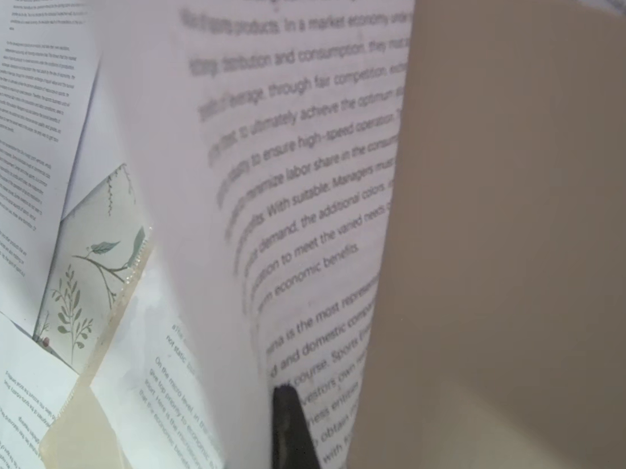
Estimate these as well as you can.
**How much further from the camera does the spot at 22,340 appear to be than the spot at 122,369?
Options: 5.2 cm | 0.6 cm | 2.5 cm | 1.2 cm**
5.2 cm

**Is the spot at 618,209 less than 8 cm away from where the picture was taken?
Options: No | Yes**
No

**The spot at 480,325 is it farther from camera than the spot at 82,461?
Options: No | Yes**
No

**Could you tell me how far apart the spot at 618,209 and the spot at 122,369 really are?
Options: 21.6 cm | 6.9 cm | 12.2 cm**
21.6 cm

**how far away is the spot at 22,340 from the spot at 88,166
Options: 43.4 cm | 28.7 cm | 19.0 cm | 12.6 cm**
12.6 cm

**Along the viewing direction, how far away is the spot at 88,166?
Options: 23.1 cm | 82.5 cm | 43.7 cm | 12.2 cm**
23.1 cm

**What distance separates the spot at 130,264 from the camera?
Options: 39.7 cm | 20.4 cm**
20.4 cm

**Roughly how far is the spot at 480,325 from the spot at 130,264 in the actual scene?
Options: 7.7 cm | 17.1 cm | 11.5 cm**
17.1 cm

